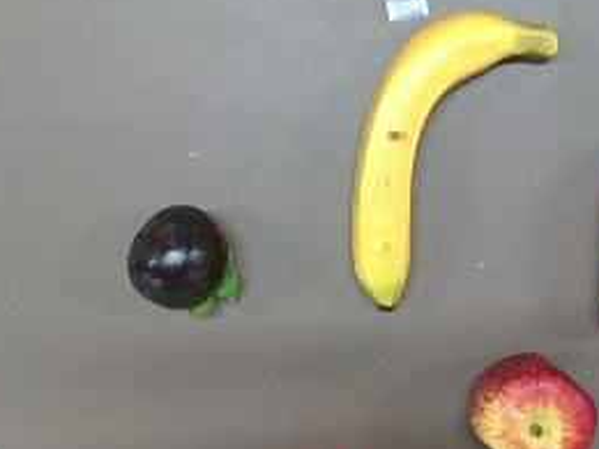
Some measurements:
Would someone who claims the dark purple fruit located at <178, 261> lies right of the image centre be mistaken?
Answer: Yes
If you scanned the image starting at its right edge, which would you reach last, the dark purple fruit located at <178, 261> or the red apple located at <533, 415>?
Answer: The dark purple fruit
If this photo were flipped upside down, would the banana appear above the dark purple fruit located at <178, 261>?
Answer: No
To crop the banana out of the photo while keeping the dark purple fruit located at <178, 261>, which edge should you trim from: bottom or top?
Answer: Top
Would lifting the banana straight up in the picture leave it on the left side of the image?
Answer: No
